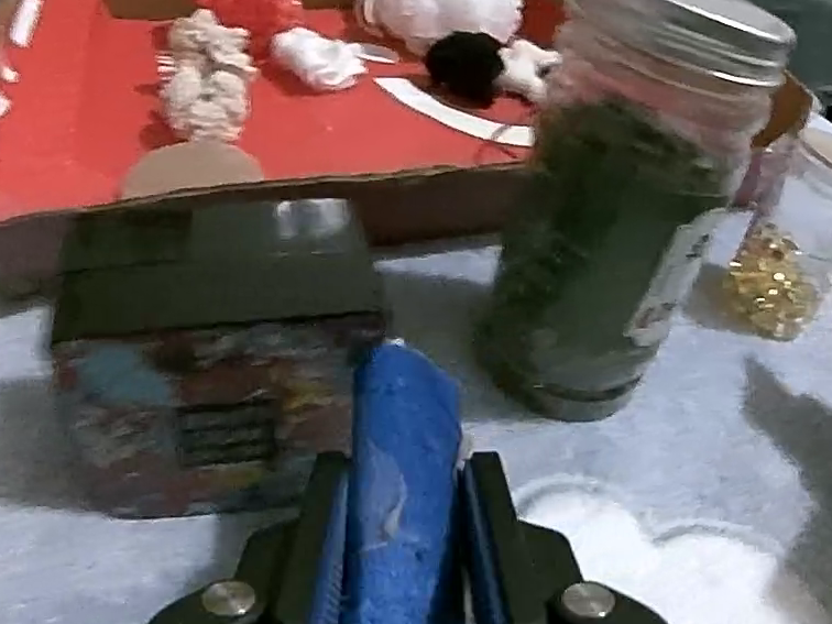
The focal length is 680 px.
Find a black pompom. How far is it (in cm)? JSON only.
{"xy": [461, 62], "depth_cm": 33.4}
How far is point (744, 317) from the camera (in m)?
0.252
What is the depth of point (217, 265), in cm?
13.2
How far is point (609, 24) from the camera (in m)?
0.136
